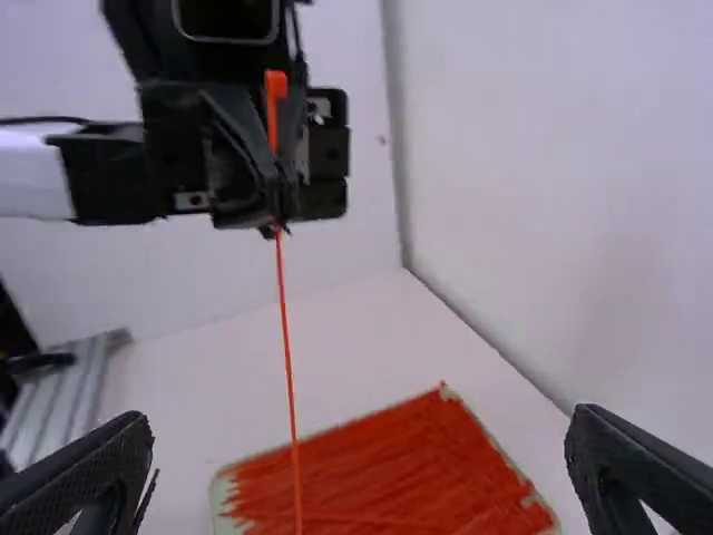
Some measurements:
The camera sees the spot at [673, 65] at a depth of 40.0 cm.
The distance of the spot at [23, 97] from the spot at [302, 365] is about 61.3 cm.
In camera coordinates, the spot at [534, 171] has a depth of 59.7 cm.
